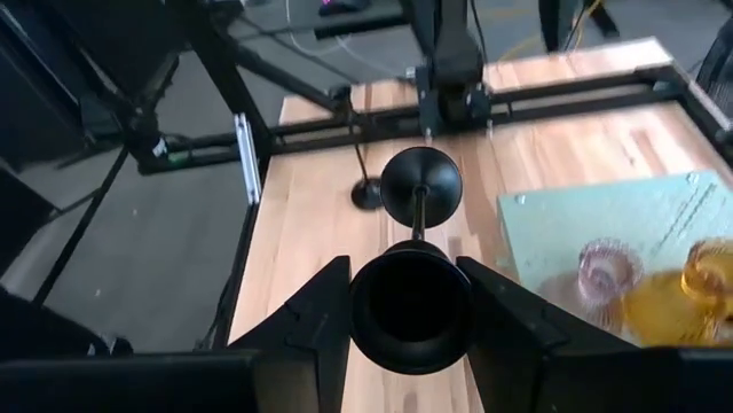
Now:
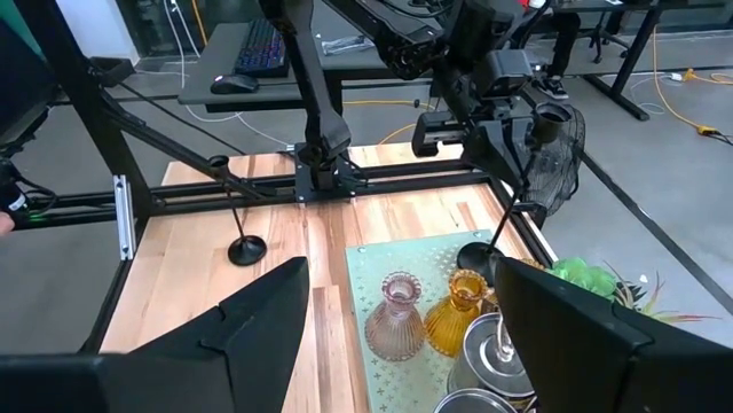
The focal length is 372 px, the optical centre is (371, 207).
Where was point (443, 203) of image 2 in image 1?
[610, 132]
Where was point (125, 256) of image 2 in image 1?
[252, 200]
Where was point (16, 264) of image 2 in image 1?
[171, 197]
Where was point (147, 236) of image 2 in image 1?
[270, 177]
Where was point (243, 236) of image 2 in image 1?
[366, 178]
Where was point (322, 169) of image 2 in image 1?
[453, 97]
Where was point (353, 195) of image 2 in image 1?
[489, 126]
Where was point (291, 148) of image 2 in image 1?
[412, 73]
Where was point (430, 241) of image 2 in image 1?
[617, 188]
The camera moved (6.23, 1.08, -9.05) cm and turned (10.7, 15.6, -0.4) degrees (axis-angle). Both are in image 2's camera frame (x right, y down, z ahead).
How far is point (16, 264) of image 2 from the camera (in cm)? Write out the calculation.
Same point in image 1: (171, 197)
Lens distortion: small
With the camera's turn undone = (171, 197) rotated by (-10.7, -15.6, 0.4) degrees = (9, 271)
Disparity in x = 9 - 16 = -7 px, too small to triangulate
Estimated depth: about 176.0 cm
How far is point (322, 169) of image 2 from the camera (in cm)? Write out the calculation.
Same point in image 1: (453, 97)
Lens distortion: small
With the camera's turn undone = (453, 97) rotated by (-10.7, -15.6, 0.4) degrees = (350, 172)
Disparity in x = 350 - 322 = 28 px
Pixels from centre = 350 - 371 = -21 px
Depth = (focal length * move right - pixels from centre * move ahead) / disparity = (372 * 6.23 - (-21) * (-9.05)) / 28 = (2317.56 - 190.05) / 28 = 2127.51 / 28 = 76.0 cm
